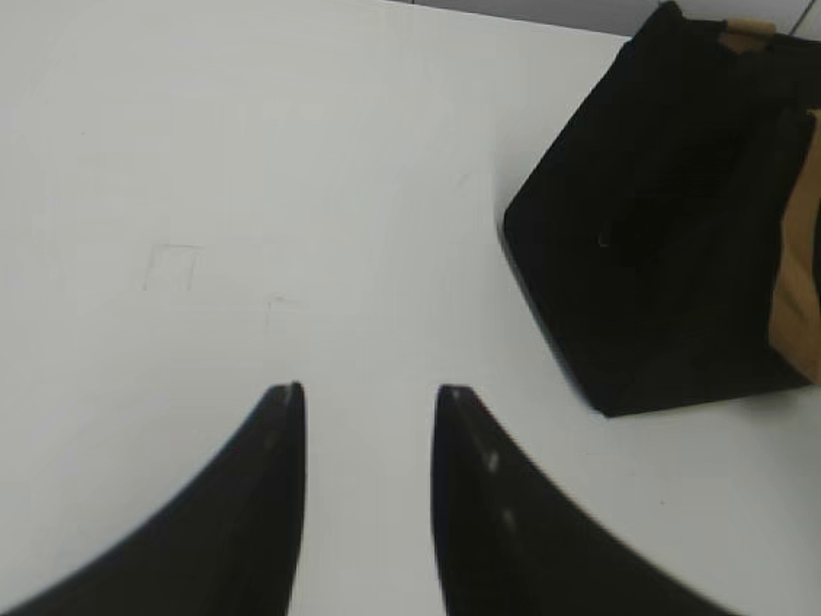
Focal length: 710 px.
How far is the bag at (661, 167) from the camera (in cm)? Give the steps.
Actual size ≈ 21.9 cm
Endpoints: (661, 6), (661, 408)
Apparent size = 408 − 6 = 402 px
Distance = focal length × actual size ÷ apparent size = 710 × 21.9 ÷ 402 = 38.7 cm
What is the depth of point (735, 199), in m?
0.324
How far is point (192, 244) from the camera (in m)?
0.430
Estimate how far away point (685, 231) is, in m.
0.347
